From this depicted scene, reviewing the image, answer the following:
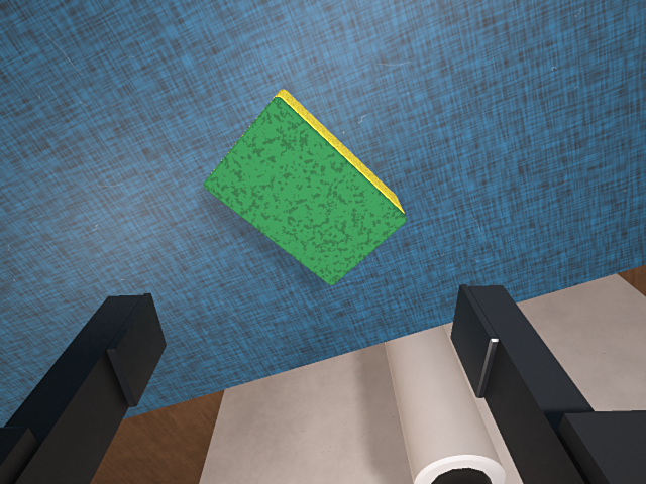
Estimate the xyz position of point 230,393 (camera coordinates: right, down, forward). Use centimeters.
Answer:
(-20.9, 34.4, 86.5)

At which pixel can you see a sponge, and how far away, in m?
(306,191), 0.213 m

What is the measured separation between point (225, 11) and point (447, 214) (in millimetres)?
181

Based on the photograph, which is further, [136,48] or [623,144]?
[623,144]

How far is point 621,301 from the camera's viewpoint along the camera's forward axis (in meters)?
0.68

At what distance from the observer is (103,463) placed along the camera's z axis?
1.47 metres

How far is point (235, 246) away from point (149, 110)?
0.333 ft

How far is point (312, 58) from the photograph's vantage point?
0.21 meters

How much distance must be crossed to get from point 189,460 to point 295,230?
5.158 feet

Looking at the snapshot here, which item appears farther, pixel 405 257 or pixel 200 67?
pixel 405 257

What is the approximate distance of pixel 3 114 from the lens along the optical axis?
0.750 ft

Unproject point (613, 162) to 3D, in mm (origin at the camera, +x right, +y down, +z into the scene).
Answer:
(185, -51, 244)

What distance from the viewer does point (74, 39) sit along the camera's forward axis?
210 millimetres

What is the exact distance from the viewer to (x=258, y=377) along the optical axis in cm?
33.4

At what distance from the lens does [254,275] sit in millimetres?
284

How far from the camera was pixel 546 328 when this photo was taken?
694mm

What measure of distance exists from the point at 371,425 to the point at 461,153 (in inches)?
22.24
